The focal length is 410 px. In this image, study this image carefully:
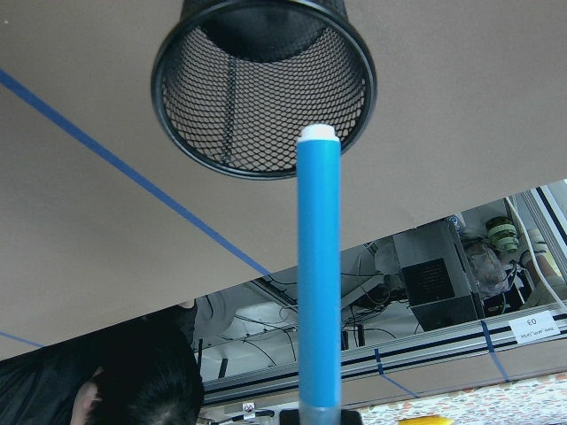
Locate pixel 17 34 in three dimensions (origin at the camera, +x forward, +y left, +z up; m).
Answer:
(0.242, 0.159, 0.105)

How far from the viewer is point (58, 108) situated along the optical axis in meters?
0.285

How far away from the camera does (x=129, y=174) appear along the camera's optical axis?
343 mm

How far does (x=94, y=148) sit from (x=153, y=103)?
0.584 ft

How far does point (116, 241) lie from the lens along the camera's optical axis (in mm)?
422

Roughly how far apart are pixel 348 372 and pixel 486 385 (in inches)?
16.02

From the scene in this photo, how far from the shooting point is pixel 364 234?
43.1cm

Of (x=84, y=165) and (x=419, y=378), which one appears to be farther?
(x=419, y=378)

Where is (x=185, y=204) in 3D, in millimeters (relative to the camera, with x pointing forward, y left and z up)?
(378, 91, 6)

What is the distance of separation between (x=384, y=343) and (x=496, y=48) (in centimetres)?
89.5

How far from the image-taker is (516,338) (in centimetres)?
88.5

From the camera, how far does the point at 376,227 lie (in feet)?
1.385

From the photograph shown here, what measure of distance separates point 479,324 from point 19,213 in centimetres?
92.4

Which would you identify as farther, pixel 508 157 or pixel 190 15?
pixel 508 157

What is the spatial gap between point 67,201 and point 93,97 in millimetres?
129

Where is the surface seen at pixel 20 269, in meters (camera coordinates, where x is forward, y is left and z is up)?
(0.459, 0.296, -0.066)

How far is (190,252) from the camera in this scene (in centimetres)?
44.7

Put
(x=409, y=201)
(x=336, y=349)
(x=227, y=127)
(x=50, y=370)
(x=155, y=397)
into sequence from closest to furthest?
(x=336, y=349) < (x=227, y=127) < (x=409, y=201) < (x=155, y=397) < (x=50, y=370)

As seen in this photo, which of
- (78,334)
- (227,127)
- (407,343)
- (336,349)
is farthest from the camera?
(407,343)

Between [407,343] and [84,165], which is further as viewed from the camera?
[407,343]

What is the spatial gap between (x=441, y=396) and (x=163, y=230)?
1093 mm

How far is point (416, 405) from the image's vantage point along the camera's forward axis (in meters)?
1.255

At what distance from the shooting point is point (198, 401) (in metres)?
0.874
